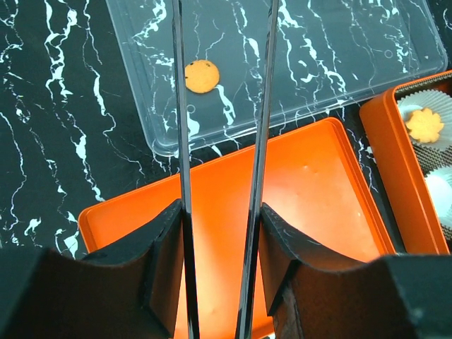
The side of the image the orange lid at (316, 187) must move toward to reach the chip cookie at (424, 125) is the right.
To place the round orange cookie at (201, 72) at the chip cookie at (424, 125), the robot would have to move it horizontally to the right in the image.
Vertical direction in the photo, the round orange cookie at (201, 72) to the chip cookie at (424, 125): down.
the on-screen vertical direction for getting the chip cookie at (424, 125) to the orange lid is down
